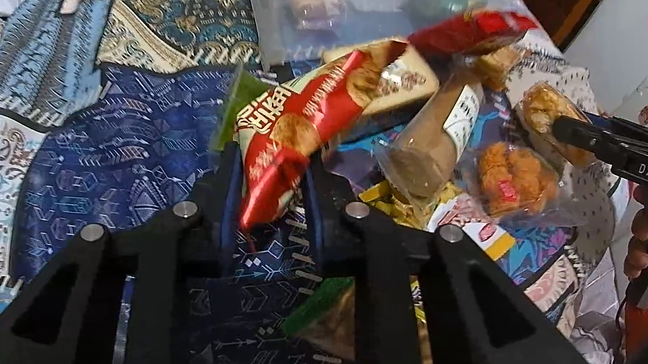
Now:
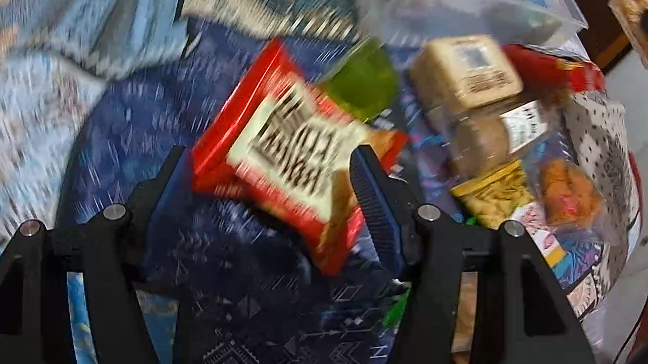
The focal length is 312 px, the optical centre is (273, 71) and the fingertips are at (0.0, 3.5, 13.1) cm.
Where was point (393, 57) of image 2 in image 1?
[295, 72]
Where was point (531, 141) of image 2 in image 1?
[469, 133]
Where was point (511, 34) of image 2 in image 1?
[431, 26]
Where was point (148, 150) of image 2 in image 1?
[77, 186]
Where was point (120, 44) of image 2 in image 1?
[55, 97]
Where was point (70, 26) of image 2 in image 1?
[13, 85]
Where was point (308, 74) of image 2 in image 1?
[210, 101]
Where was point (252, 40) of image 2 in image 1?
[160, 76]
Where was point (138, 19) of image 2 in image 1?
[67, 72]
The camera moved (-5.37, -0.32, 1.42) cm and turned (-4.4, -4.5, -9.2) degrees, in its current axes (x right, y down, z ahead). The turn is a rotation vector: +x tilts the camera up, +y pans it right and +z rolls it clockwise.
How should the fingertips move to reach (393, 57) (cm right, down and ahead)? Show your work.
In image 1: (295, 72)
Lens distortion: too large to triangulate
Estimated depth ≈ 22.1 cm
Right of the camera ≈ 9.0 cm
Down from the camera ≈ -1.0 cm
Offset = (right, down, depth) − fingertips = (9.0, -1.0, 22.1) − (0.0, 3.5, 13.1) = (9.0, -4.5, 9.0) cm
Between the fingers? no
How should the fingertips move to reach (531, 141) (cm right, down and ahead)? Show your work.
In image 1: (469, 133)
Lens distortion: too large to triangulate
Estimated depth ≈ 15.1 cm
Right of the camera ≈ 17.3 cm
Down from the camera ≈ 4.7 cm
Offset = (right, down, depth) − fingertips = (17.3, 4.7, 15.1) − (0.0, 3.5, 13.1) = (17.3, 1.2, 2.0) cm
Between the fingers? no
